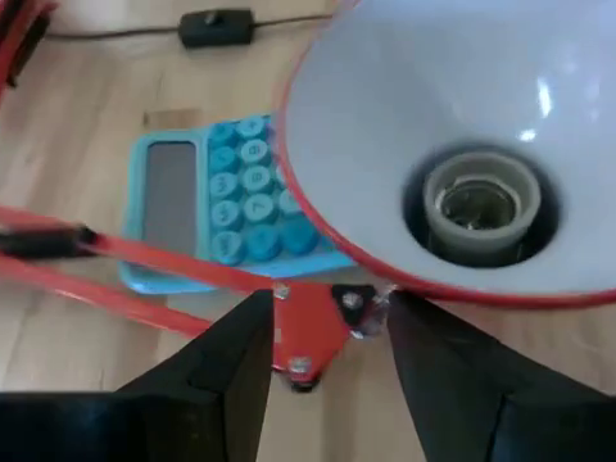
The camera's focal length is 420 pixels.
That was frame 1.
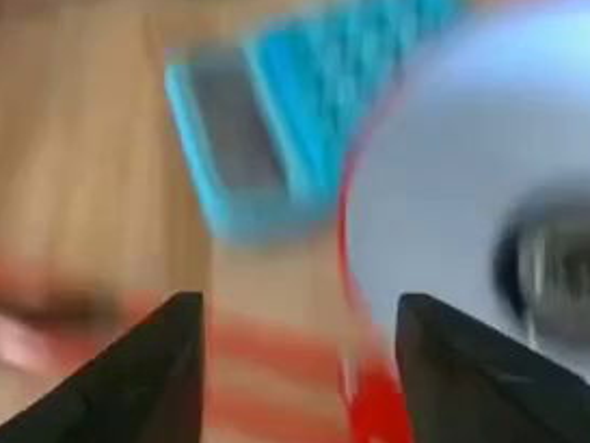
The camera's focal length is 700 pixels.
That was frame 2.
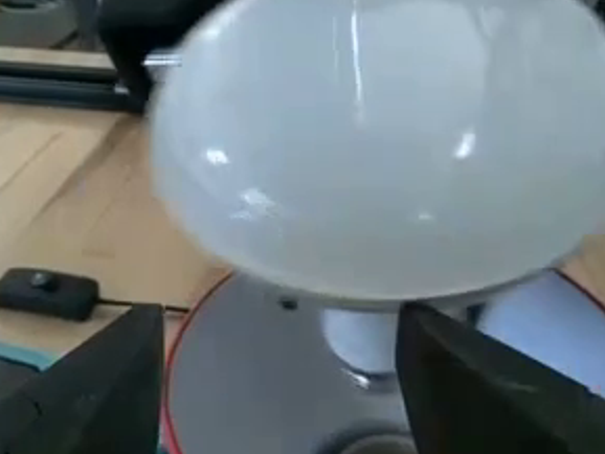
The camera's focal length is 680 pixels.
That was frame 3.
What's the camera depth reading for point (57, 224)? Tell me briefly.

Around 47.5cm.

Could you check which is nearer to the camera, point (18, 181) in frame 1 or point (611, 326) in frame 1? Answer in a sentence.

The closer one is point (611, 326) in frame 1.

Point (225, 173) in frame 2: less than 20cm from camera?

No.

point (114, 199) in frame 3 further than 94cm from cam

No.

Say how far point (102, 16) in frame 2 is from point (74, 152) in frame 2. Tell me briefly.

Estimated: 9.9cm.

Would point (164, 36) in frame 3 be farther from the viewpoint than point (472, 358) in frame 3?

Yes.

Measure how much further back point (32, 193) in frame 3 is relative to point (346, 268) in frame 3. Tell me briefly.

Roughly 36.3cm.

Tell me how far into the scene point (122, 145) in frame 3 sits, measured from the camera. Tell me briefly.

About 60.1cm.

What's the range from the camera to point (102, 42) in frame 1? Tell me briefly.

36.5cm, roughly.

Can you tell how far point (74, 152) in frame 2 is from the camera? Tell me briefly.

Depth: 38.3cm.

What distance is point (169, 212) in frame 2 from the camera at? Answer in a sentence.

That's 35.3cm.

